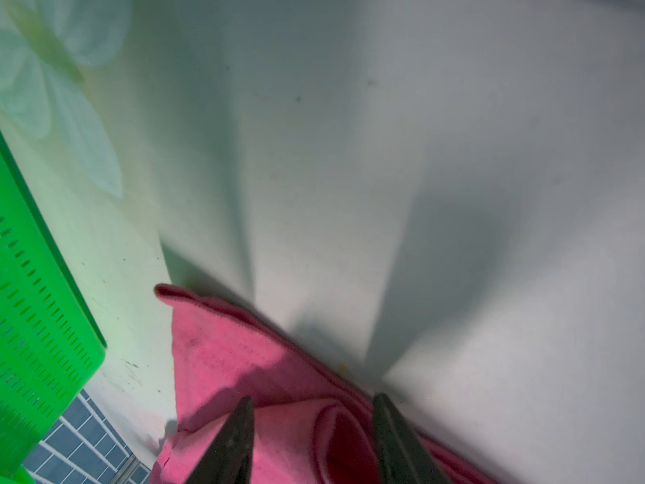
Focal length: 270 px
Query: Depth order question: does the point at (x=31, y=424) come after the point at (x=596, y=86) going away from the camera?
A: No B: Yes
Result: B
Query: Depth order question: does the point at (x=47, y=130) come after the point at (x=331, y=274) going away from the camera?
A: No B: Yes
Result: B
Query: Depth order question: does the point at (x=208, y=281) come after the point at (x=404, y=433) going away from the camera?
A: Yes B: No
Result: A
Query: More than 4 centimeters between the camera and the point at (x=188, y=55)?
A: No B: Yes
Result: B
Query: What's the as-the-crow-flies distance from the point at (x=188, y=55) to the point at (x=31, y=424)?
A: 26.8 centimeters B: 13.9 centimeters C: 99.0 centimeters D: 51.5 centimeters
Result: A
